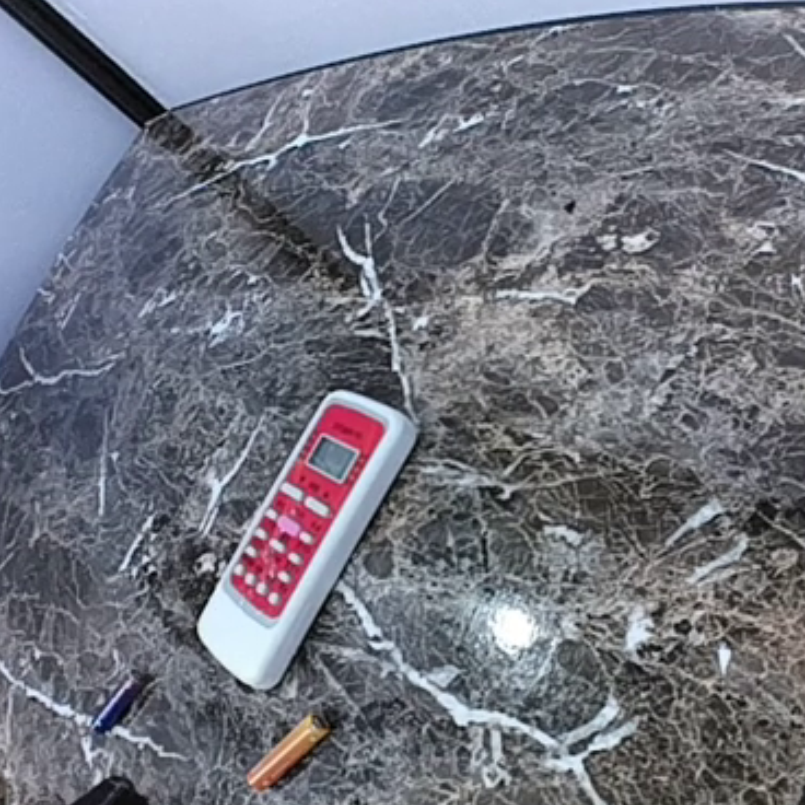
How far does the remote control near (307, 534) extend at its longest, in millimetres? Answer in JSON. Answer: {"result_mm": 134}
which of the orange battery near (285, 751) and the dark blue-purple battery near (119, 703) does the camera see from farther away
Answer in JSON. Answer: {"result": "dark blue-purple battery"}
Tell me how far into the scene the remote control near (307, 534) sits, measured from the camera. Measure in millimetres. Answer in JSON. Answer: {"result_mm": 306}
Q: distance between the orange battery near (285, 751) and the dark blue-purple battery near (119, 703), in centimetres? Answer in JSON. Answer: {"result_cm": 12.5}
